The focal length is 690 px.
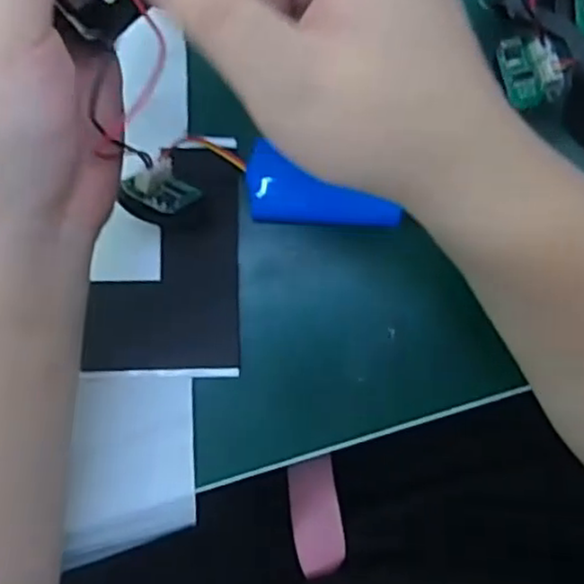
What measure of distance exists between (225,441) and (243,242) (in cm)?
9.1

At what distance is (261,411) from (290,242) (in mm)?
79

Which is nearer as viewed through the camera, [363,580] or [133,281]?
[133,281]

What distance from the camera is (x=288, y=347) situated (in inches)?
12.55

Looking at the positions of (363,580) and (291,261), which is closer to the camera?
(291,261)

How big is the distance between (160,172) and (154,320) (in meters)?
0.067

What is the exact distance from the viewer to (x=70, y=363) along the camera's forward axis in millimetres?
256

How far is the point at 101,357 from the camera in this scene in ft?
1.004

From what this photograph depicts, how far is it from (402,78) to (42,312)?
0.141 meters

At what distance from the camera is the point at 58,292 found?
0.236m

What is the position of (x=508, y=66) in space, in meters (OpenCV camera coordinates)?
(0.099, -0.103, 0.310)

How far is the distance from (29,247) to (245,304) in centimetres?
11.8

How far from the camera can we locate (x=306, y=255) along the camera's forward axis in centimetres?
31.6

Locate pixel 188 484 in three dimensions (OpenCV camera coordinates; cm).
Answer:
(-4.6, 8.6, 31.1)

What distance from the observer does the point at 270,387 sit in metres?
0.318

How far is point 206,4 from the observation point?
0.184m

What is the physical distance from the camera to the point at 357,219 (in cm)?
31.0

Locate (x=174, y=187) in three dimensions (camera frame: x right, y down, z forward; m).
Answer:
(-0.050, -0.045, 0.292)

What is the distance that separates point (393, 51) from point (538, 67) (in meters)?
0.135

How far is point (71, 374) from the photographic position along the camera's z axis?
10.21 inches

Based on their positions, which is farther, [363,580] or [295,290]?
[363,580]
